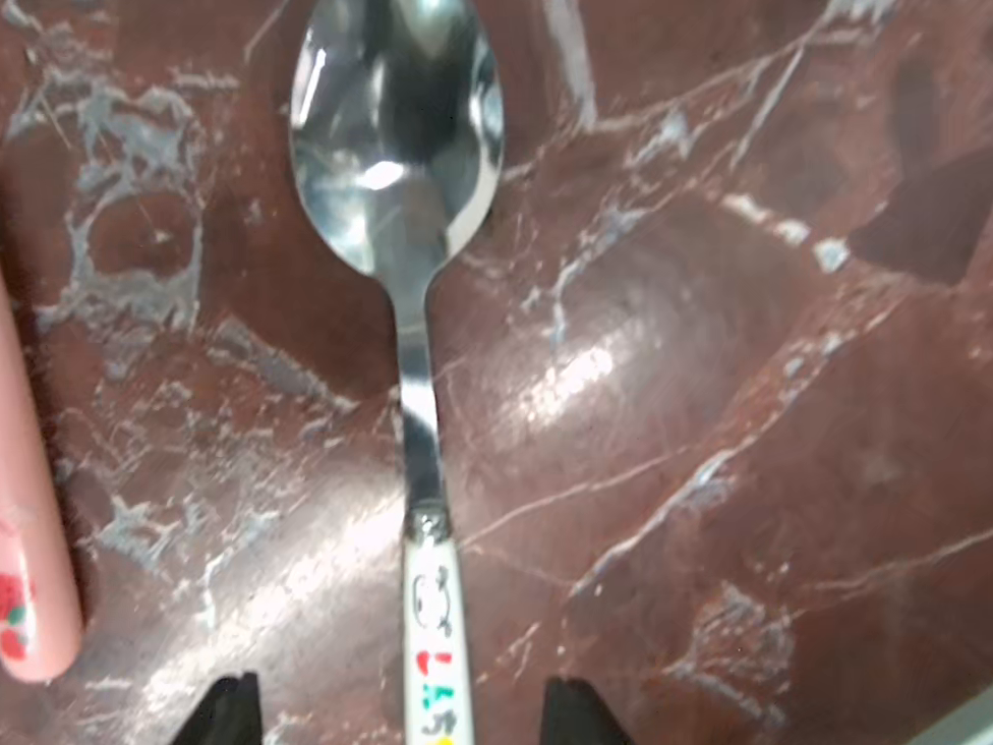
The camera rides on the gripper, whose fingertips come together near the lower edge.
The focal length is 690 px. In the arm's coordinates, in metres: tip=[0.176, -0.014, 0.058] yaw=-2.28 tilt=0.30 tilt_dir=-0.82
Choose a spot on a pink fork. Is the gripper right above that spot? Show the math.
Pink fork: pixel (0, 442)
Where the gripper would land: (393, 549)
Gap right in the picture ≈ -0.072 m
Gap up in the picture ≈ 0.024 m
Picture right, in the arm's axes = (cos(yaw), sin(yaw)) = (cos(-2.28), sin(-2.28)) = (-0.651, -0.759)
Picture up, in the arm's axes = (-sin(yaw), cos(yaw)) = (0.759, -0.651)
Move = gap right × picture right + gap up × picture up = -0.072 × (-0.651, -0.759) + 0.024 × (0.759, -0.651) = (0.065, 0.039) m
Goal = tip + move = (0.176, -0.014) + (0.065, 0.039) = (0.241, 0.025) m
Distance to move = √(0.065² + 0.039²) = 0.076 m
Lined up (within 0.02 m)? 0.076 ≥ 0.02, so no
